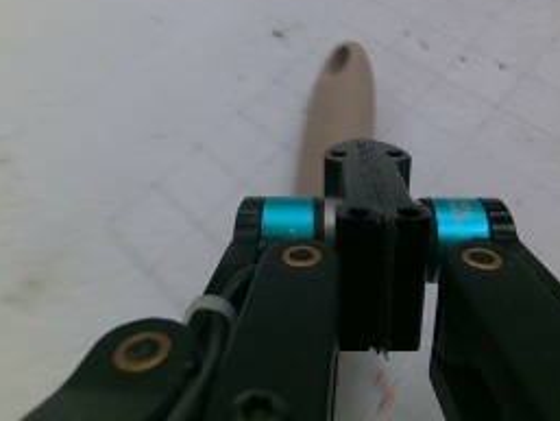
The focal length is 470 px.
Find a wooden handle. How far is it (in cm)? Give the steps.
Pixel: (341, 121)
Edge pixels: (307, 115), (373, 127)
Size in the image = sqrt((373 - 307)**2 + (127 - 115)**2) = 67 px
Physical size ~ 2.4 cm
Depth = focal length * physical size / size in the image = 470 * 2.4 / 67 = 16.8 cm
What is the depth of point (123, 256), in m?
0.15
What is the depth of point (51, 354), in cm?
13.1
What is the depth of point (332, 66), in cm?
18.0
